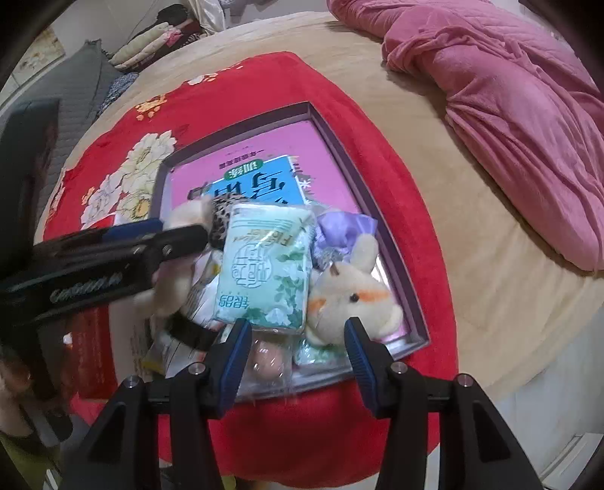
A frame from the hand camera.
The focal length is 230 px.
<question>distance camera the point at 408,395
(Unit: centimetres) Reply in plain English.</question>
<answer>It's 6.0 cm away.</answer>
<question>Which has the larger depth value, the point at 212,314 or the point at 261,118? Reply in plain English.</question>
<answer>The point at 261,118.</answer>
<question>distance from camera to the point at 330,286? (Unit: centimetres) Reply in plain English.</question>
<answer>It's about 13.2 cm away.</answer>
<question>is the camera less than 20 cm away from the point at 217,101</question>
<answer>No.</answer>
<question>I need to know which is nearer the camera, the point at 312,200 or the point at 366,319. Reply in plain English.</question>
<answer>Should be the point at 366,319.</answer>
<question>How far are the point at 366,319 and the point at 212,314 from each other? (Unit: centimetres) Reply in plain English.</question>
<answer>Estimated: 10.1 cm.</answer>
